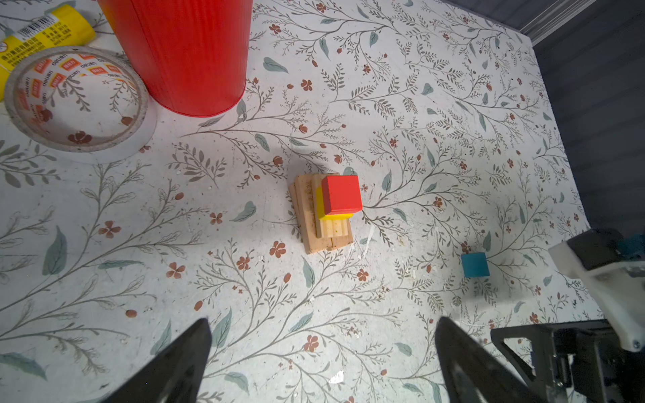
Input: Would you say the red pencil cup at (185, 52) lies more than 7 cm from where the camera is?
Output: yes
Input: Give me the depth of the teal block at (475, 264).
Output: about 32.2 cm
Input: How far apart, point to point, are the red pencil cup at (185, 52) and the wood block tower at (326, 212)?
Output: about 15.7 cm
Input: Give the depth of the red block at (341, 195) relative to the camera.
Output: about 19.4 cm
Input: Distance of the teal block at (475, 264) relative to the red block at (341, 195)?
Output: about 25.4 cm
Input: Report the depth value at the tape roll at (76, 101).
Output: about 20.6 cm
